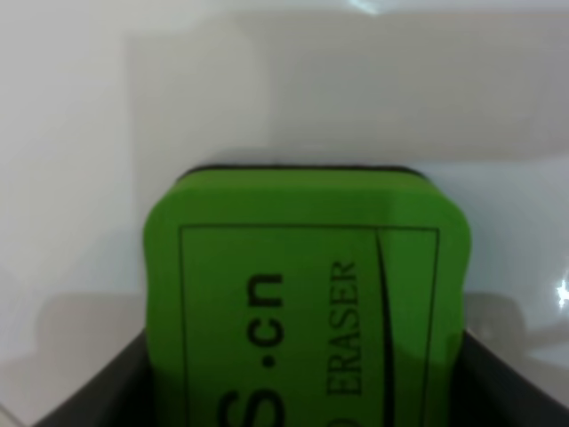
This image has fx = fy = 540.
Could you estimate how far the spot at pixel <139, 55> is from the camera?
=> 10.6 cm
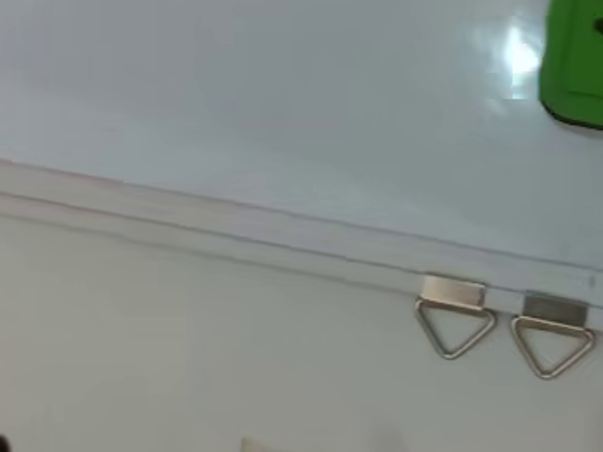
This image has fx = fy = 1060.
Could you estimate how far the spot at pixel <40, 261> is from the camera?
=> 35.8 cm
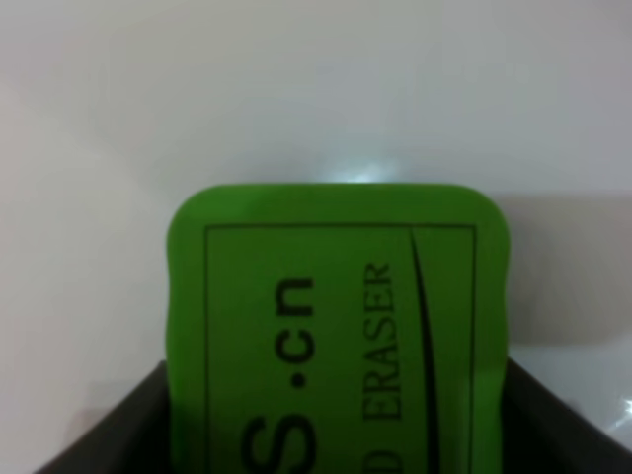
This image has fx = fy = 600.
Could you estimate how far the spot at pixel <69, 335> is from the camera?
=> 13.1 cm
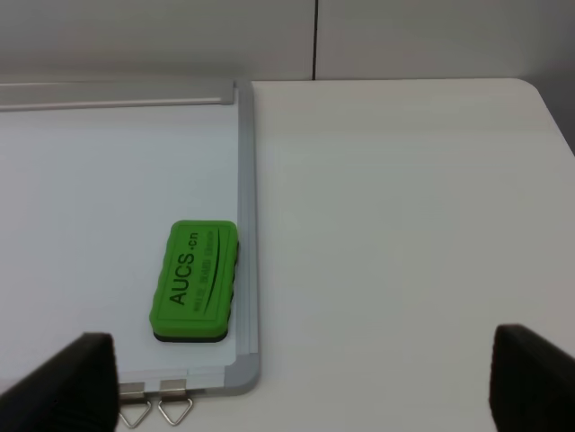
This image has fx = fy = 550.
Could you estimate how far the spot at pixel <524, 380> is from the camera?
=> 10.6 cm
